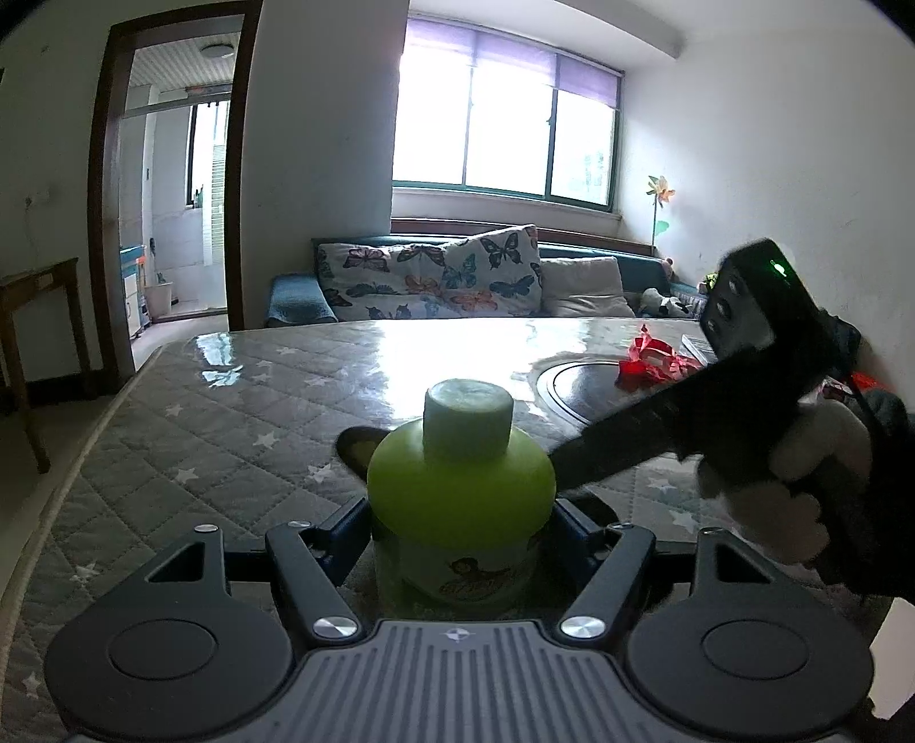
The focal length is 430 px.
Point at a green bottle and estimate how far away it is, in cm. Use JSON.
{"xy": [462, 488], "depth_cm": 11.5}
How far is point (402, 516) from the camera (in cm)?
11.7
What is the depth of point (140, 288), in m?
2.470
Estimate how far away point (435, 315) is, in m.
1.745
